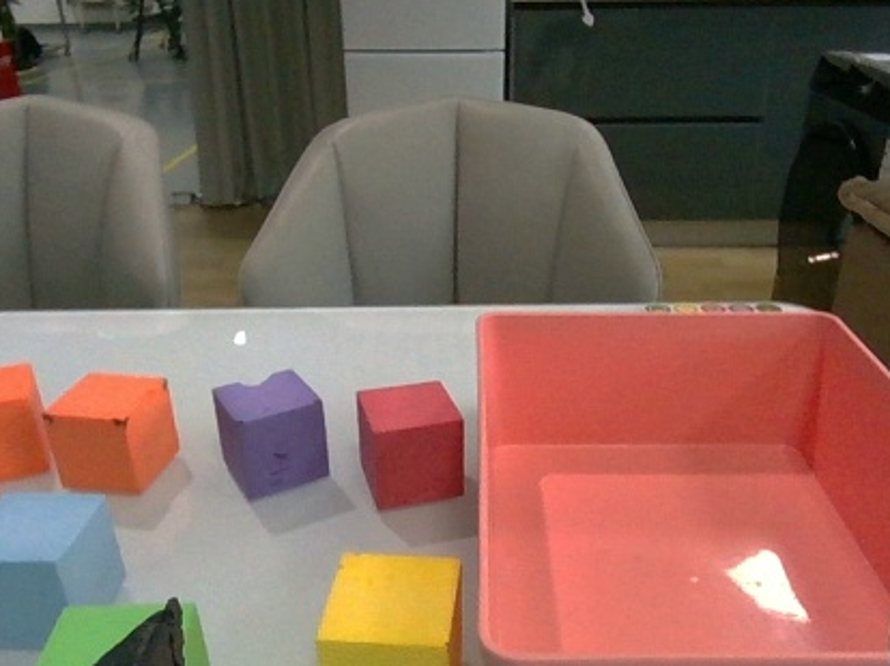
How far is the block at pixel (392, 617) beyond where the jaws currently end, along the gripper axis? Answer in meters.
0.217m

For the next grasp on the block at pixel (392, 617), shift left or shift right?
Left

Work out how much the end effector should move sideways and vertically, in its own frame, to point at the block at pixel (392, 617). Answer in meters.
0.027m left, then 0.198m down

